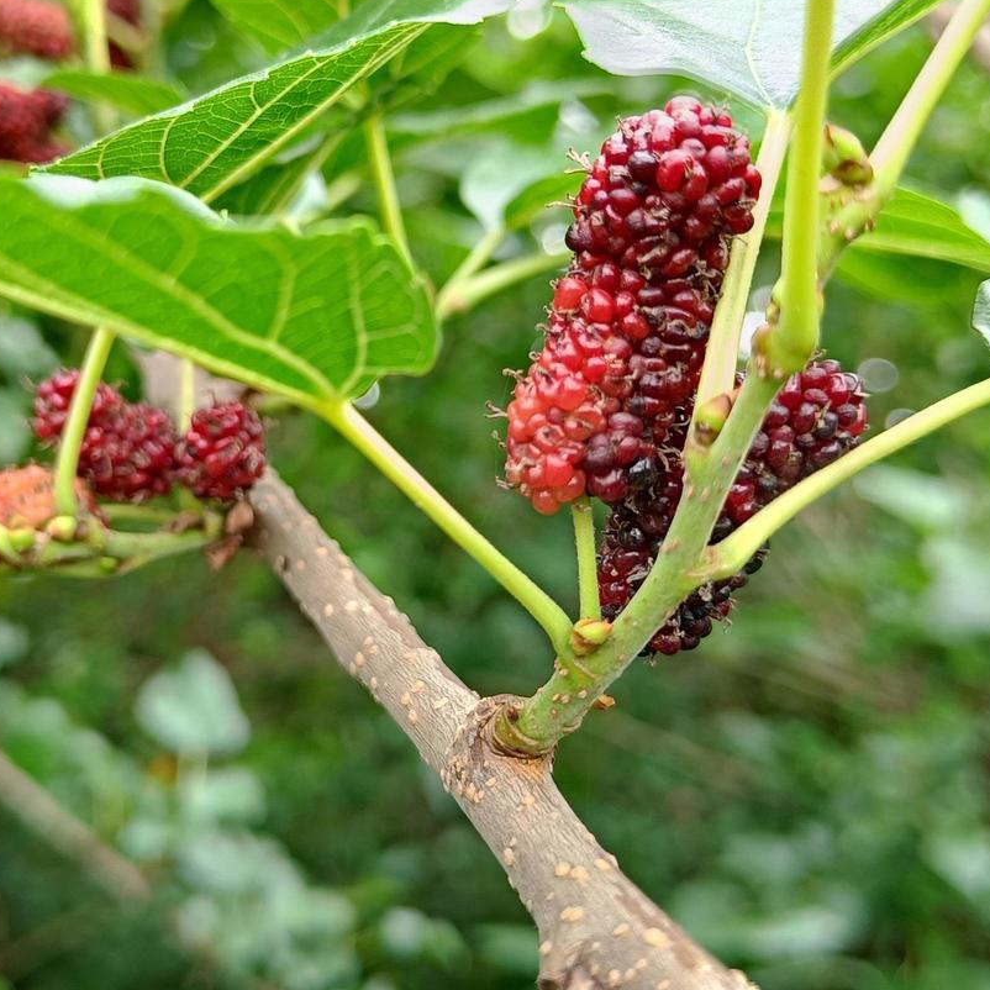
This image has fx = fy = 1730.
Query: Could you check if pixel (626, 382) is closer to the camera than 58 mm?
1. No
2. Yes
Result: 1.
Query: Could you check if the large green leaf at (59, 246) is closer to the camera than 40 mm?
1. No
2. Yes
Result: 1.
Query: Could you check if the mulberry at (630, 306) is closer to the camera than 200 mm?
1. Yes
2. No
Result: 1.
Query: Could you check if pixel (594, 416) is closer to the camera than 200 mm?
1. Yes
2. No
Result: 1.
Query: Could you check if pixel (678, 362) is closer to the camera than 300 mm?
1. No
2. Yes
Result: 2.
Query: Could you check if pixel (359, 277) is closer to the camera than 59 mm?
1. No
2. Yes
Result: 1.
